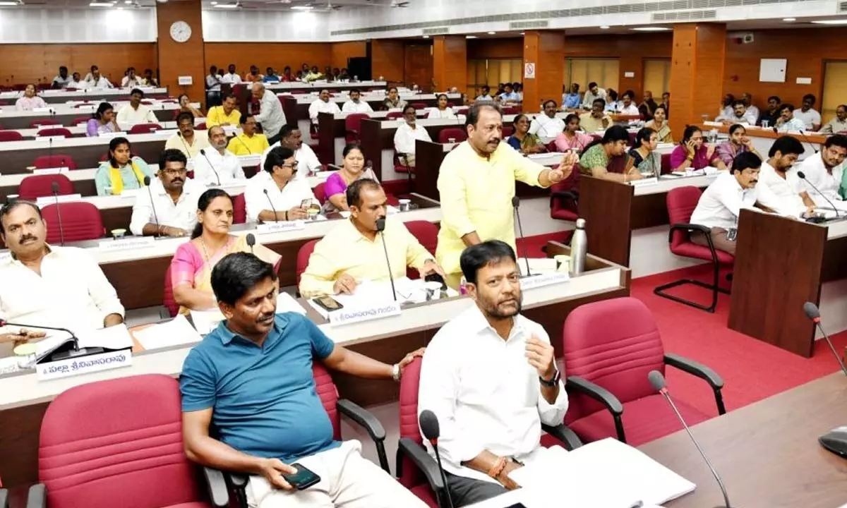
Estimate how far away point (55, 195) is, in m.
4.641
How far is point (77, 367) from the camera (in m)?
2.352
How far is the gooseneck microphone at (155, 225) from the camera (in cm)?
464.1
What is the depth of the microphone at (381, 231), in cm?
317.8
